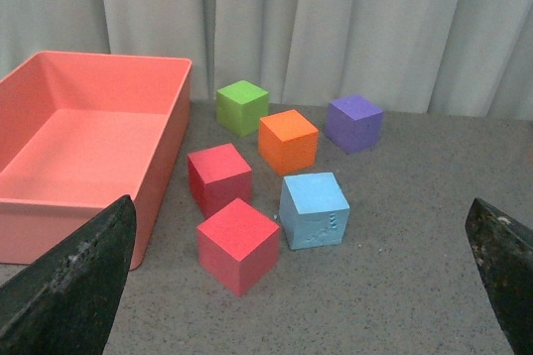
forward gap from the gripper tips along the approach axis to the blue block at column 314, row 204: 0.25 m
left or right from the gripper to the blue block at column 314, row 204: right
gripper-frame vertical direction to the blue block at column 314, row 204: down
